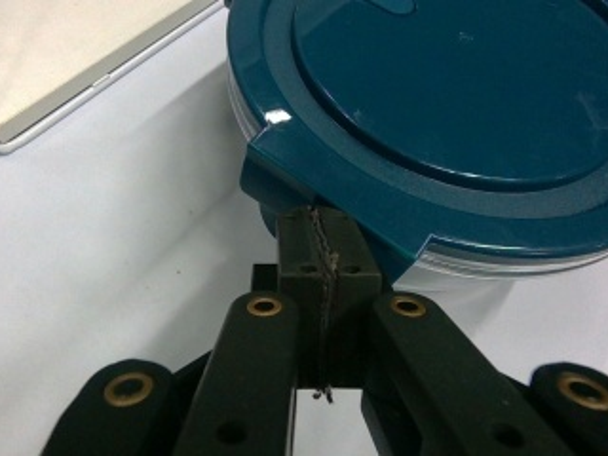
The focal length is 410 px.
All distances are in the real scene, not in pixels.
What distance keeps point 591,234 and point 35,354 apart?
16.9 centimetres

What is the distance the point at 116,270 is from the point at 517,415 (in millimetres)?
140

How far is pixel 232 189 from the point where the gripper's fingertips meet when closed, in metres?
0.074

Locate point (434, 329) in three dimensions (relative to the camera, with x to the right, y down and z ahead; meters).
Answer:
(0.021, 0.016, 0.068)

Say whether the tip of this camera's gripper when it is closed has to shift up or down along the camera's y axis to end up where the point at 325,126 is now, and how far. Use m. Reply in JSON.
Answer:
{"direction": "up", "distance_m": 0.034}

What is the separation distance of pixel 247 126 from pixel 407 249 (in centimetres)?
5.3

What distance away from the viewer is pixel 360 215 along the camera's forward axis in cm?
9.5

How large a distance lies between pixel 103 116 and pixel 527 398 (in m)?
0.191

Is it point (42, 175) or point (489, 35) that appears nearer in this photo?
point (489, 35)

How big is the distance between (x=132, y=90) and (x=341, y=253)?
0.161m

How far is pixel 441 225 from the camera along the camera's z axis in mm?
97

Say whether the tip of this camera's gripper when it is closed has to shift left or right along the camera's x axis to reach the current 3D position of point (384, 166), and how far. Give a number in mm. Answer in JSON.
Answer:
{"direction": "right", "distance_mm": 19}

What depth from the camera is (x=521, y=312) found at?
16.8 cm

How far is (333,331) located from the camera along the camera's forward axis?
78mm

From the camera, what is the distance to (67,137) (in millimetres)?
176

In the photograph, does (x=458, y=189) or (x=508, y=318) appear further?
(x=508, y=318)

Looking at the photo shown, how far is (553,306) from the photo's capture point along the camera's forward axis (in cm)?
17.2

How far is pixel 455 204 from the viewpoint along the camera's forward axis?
101 mm

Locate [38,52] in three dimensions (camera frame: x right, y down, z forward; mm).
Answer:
(-121, -80, 178)

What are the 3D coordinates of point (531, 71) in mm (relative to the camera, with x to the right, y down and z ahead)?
(71, -50, 135)

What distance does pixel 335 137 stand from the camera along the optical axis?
0.106 meters

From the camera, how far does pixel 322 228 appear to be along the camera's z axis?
89 millimetres

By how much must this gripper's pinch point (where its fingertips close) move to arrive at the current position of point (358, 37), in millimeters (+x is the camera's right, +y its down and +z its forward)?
(16, -67, 16)

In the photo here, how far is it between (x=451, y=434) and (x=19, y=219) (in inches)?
6.73

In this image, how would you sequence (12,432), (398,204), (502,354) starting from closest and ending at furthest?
(398,204)
(12,432)
(502,354)

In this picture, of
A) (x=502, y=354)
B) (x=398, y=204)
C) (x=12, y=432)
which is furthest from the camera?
(x=502, y=354)

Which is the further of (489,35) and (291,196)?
(489,35)
